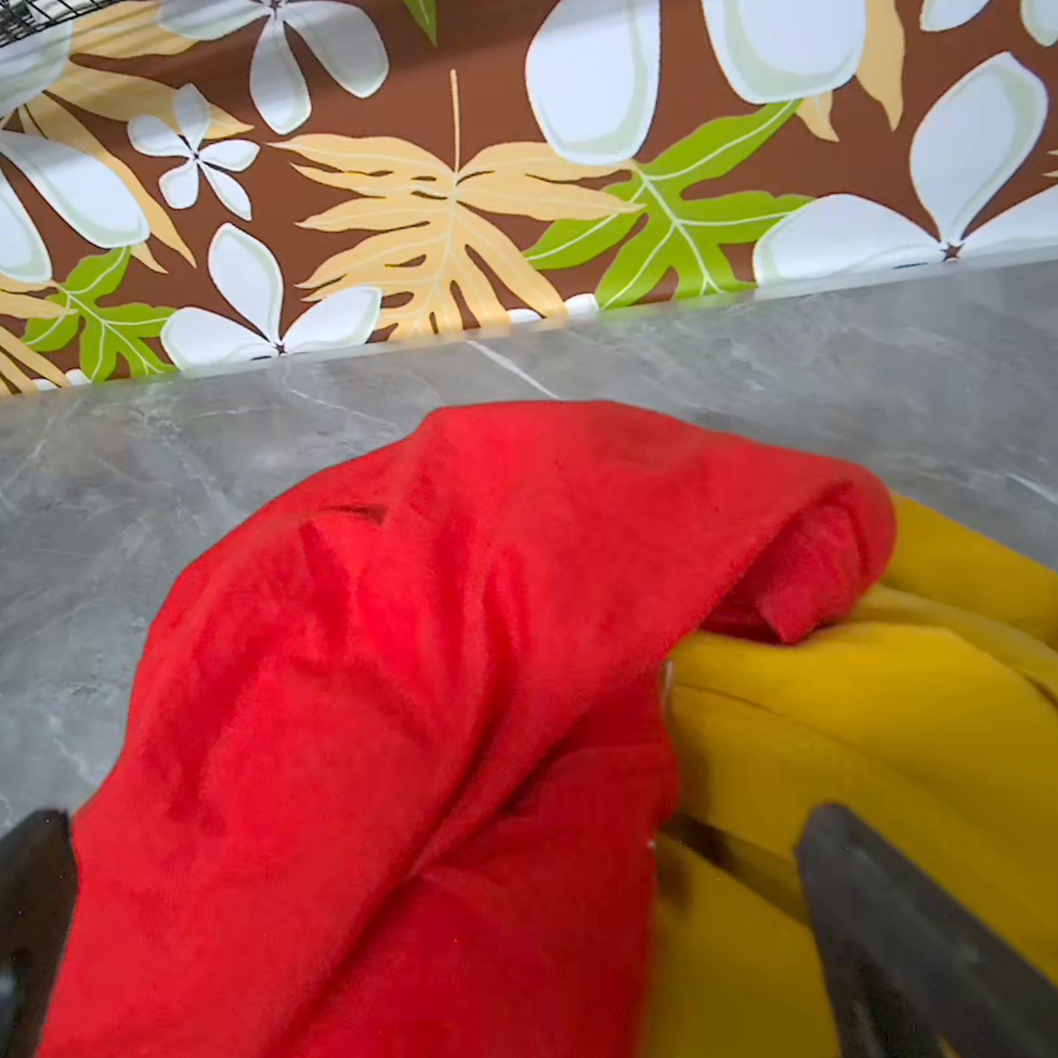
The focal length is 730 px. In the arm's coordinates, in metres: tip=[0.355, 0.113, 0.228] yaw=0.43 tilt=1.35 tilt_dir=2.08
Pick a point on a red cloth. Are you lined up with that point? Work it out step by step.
Red cloth: pixel (364, 830)
Going straight down, the gripper lands at: (546, 1012)
Gap right in the image ≈ -0.035 m
Gap up in the image ≈ 0.032 m
Image right, in the arm's axes = (cos(yaw), sin(yaw)) = (cos(0.43), sin(0.43)) = (0.909, 0.417)
Image up, in the arm's axes = (-sin(yaw), cos(yaw)) = (-0.417, 0.909)
Move = gap right * image right + gap up * image up = -0.035 * (0.909, 0.417) + 0.032 * (-0.417, 0.909) = (-0.045, 0.014) m
Goal = tip + move = (0.355, 0.113) + (-0.045, 0.014) = (0.310, 0.127) m
Length of the move = sqrt((-0.045)^2 + 0.014^2) = 0.047 m
Lined up (within 0.02 m)? 0.047 >= 0.02, so no
